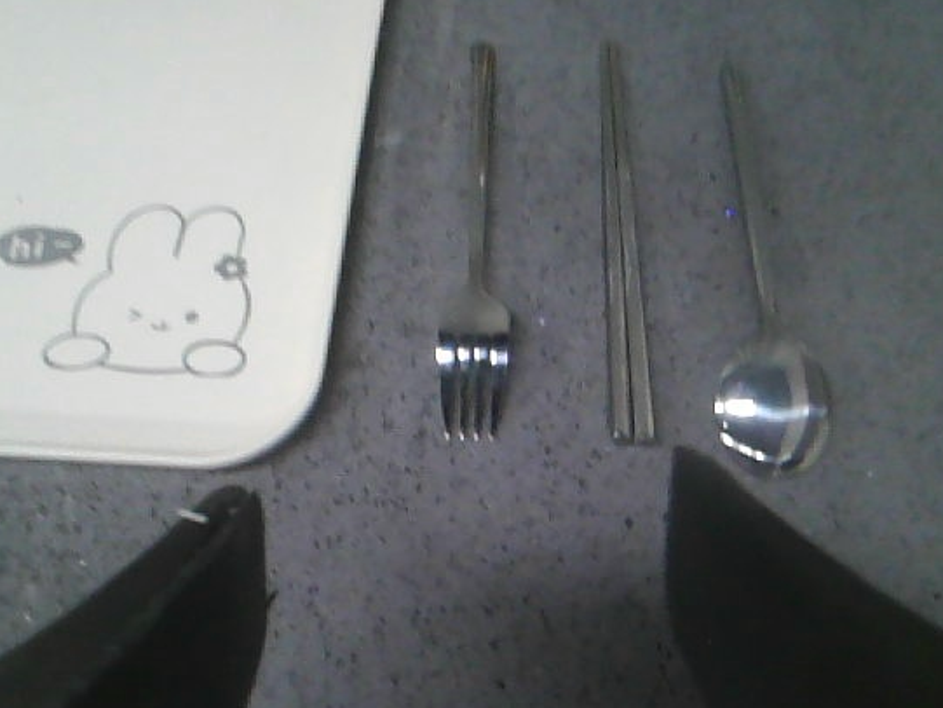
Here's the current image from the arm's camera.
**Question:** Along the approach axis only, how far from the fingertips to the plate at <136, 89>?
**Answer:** Ignoring sideways offset, the plate at <136, 89> is ahead of the fingertips along the approach axis by 26.4 centimeters.

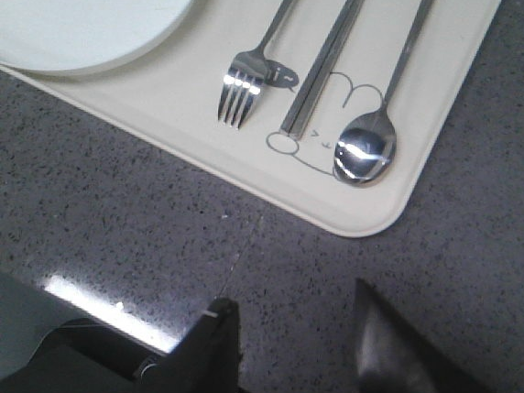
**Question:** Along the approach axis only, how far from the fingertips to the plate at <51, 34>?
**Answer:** Ignoring sideways offset, the plate at <51, 34> is ahead of the fingertips along the approach axis by 22.8 centimeters.

